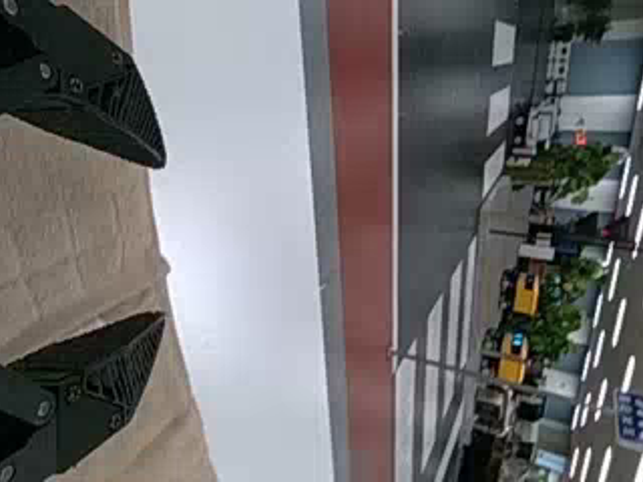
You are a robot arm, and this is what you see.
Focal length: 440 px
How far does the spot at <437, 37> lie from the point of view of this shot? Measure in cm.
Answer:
369.2 cm
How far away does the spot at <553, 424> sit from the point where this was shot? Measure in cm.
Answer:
1267.3 cm
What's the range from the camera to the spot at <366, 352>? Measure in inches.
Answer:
130.2 in
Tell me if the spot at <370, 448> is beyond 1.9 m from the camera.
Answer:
Yes
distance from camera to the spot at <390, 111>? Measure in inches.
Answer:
121.1 in
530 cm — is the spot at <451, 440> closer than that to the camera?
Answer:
No
